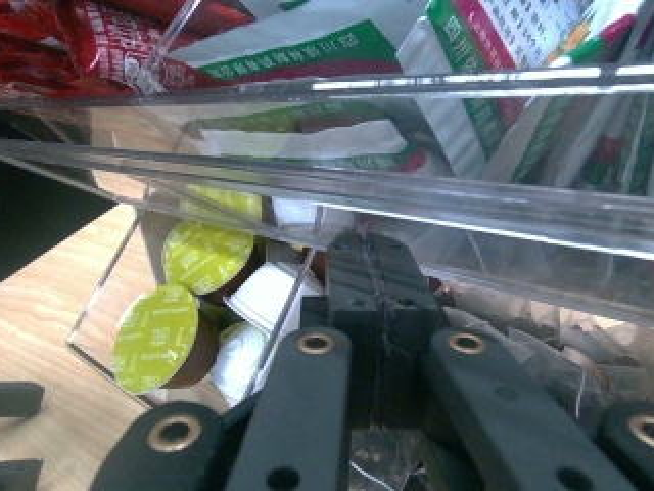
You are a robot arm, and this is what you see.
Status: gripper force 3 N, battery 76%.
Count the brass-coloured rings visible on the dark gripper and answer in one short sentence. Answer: There are four brass-coloured rings.
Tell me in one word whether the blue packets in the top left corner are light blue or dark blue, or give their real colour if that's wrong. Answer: Red
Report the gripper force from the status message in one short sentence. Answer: The gripper force is 3 N.
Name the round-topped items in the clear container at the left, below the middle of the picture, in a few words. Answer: Coffee capsules with yellow-green lids
The surface at (64, 97) and the surface at (180, 293): which one is nearer to the camera? Answer: surface at (64, 97)
Distance from the surface at (180, 293) to the coffee capsules near (162, 338)? In cm, please. Answer: 2.3
Looking at this photo, what's the depth of the coffee capsules near (162, 338)? In cm, please. Answer: 20.4
Compute the depth of the surface at (223, 342) in camera coordinates. In cm, please. Answer: 21.7
